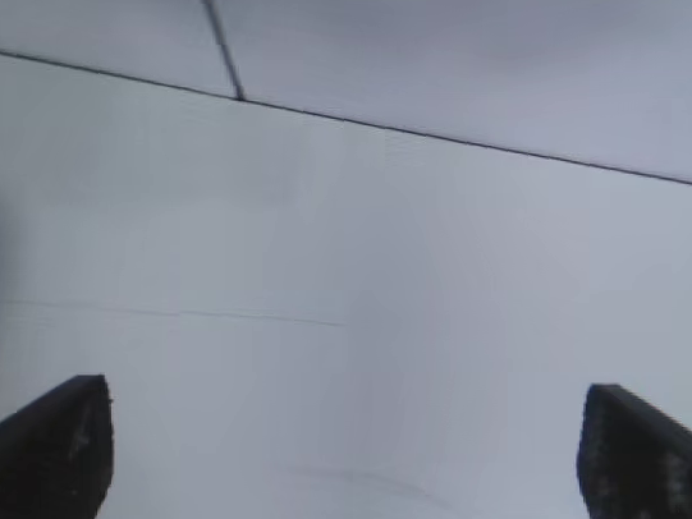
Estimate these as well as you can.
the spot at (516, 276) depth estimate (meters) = 0.32
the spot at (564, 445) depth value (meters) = 0.32
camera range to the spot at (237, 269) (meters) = 0.32
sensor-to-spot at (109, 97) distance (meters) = 0.33
